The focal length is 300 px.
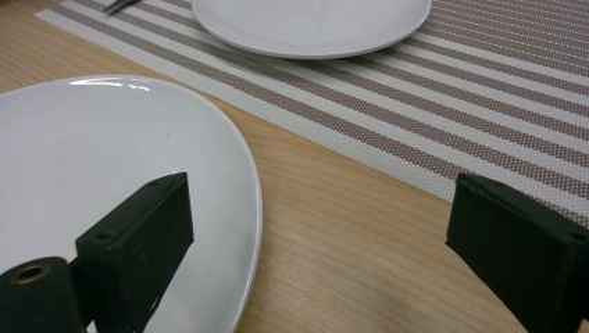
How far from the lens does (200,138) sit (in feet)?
0.521

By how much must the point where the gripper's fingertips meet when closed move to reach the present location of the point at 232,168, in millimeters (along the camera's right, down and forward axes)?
(-38, -7, 31)

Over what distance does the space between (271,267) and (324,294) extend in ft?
0.085

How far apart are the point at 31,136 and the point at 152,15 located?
0.525ft

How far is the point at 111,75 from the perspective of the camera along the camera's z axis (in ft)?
0.595

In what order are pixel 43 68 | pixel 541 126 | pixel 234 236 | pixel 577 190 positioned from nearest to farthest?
pixel 234 236, pixel 577 190, pixel 541 126, pixel 43 68

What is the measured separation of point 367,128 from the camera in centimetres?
18.5

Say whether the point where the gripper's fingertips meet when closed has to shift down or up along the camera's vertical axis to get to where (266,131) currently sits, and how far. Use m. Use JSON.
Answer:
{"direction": "up", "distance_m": 0.030}

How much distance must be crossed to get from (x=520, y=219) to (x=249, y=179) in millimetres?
98

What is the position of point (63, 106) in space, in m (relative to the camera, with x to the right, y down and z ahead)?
(-0.137, -0.036, 0.178)

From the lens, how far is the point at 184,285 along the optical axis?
125 mm

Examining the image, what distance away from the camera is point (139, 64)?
0.230m

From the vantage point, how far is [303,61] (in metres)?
0.227

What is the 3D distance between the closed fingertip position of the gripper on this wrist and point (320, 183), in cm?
4.9

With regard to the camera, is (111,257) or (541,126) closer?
(111,257)

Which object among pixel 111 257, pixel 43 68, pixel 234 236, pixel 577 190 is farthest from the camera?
pixel 43 68

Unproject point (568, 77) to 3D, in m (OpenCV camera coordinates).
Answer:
(0.194, -0.063, 0.210)

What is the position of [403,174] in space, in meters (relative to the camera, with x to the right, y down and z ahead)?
(0.060, 0.004, 0.164)

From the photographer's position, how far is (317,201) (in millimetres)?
155

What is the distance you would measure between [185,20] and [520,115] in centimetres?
27.1

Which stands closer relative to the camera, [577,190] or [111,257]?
[111,257]

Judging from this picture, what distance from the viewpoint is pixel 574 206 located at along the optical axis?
0.150 metres

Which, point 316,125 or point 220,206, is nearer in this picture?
point 220,206

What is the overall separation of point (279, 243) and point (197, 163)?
5.9cm

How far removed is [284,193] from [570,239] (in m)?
0.116

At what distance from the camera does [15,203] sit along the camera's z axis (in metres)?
0.150

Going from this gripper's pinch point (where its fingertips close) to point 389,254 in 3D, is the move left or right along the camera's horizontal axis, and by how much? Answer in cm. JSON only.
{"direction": "right", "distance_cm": 3.5}
